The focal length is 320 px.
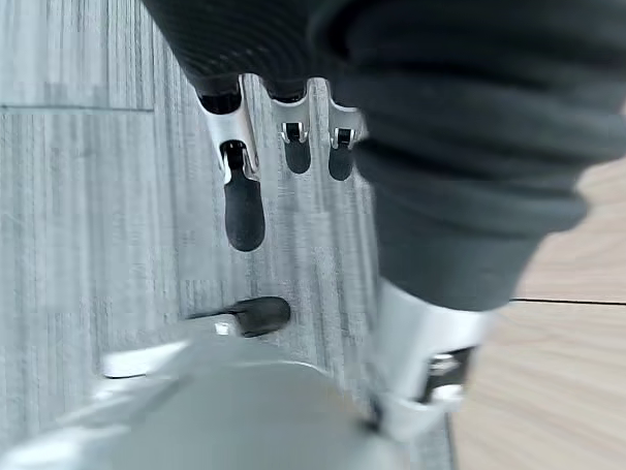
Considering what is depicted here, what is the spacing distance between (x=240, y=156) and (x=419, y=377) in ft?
0.363

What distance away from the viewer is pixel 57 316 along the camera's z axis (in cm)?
52.4

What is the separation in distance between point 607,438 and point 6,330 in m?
0.827

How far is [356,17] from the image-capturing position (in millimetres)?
51

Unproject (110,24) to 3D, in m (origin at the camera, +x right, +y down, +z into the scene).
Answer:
(-0.366, -0.380, 0.608)

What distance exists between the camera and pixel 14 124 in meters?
0.554

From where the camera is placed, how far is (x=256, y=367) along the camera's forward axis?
0.501ft

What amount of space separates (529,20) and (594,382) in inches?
18.66

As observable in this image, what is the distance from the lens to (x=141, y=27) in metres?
0.619

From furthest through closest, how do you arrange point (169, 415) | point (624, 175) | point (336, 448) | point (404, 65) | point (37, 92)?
point (37, 92) → point (624, 175) → point (169, 415) → point (336, 448) → point (404, 65)

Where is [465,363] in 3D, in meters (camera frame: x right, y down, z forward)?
(0.042, 0.035, 0.087)

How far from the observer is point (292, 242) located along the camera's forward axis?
623mm

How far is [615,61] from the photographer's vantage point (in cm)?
3.8

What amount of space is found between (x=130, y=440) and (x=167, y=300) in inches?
18.64

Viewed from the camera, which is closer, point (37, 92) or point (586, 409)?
point (586, 409)

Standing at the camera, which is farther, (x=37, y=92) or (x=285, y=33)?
(x=37, y=92)

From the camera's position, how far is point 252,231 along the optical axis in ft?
0.531

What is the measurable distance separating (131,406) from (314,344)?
0.487 m

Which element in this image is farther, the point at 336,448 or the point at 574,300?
the point at 574,300

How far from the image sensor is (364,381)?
0.613 metres

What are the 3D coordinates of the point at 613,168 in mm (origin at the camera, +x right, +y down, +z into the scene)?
(312, -69, 334)

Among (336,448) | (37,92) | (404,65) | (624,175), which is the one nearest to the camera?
(404,65)

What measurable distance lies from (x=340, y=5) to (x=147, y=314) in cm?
60.1
